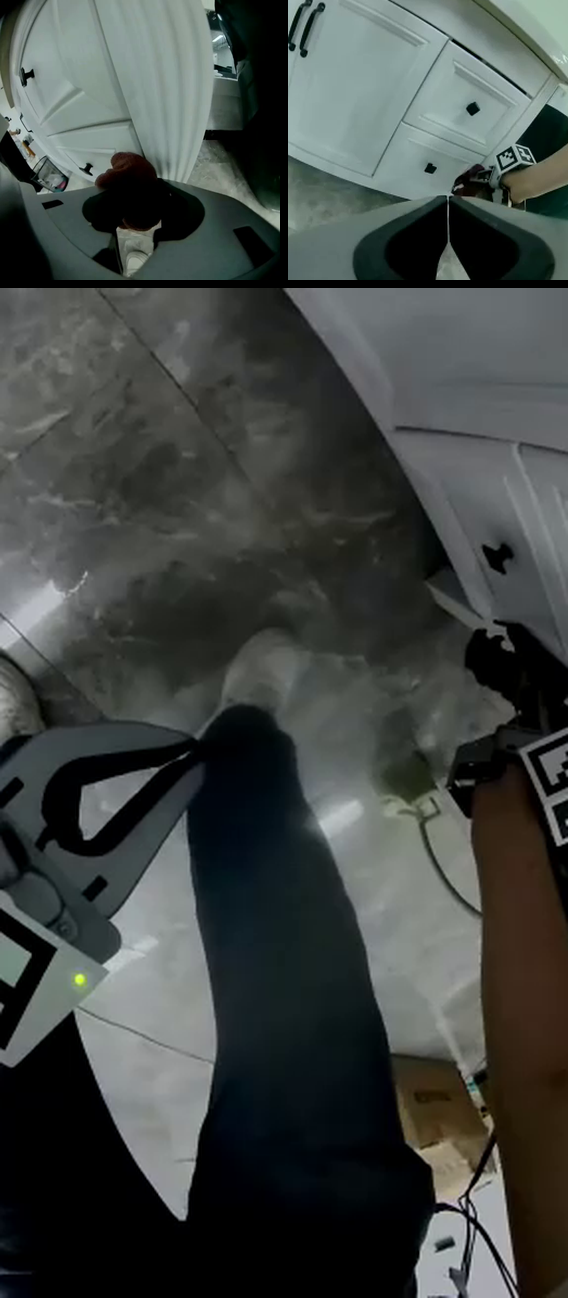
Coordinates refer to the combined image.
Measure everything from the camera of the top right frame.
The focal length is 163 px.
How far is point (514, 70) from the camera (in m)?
0.385
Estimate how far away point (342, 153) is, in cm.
40.5
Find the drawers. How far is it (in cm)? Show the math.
Position in the image: (468, 97)
Opposite edges: (448, 140), (490, 69)
Size in pixels = sqrt((490 - 448)**2 + (140 - 69)**2) = 82 px
True size ~ 21.4 cm
Distance = focal length * true size / size in pixels = 163 * 21.4 / 82 = 42.5 cm
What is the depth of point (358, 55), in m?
0.313
